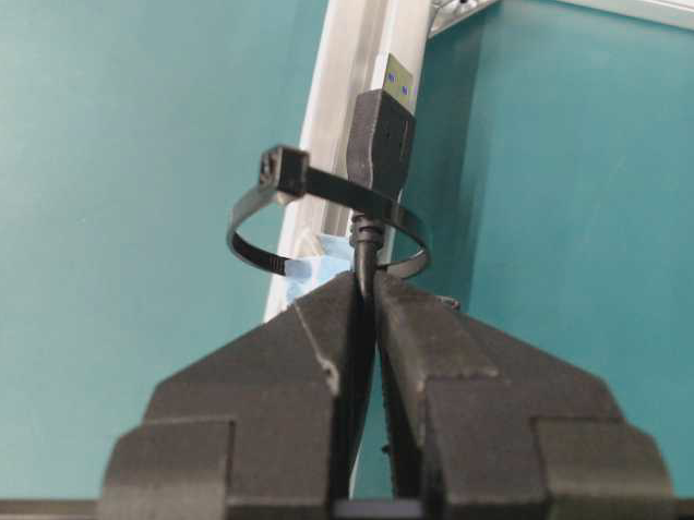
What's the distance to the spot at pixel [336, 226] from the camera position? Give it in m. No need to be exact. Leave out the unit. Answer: 0.18
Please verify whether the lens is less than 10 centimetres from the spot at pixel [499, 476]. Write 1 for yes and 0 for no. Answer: 1
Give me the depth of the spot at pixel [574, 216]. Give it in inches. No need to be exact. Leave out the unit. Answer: 9
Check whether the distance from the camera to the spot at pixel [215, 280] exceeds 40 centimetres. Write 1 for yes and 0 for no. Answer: 0
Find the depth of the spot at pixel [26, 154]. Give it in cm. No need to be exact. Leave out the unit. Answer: 21
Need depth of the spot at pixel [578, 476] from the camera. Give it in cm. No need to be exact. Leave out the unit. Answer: 7
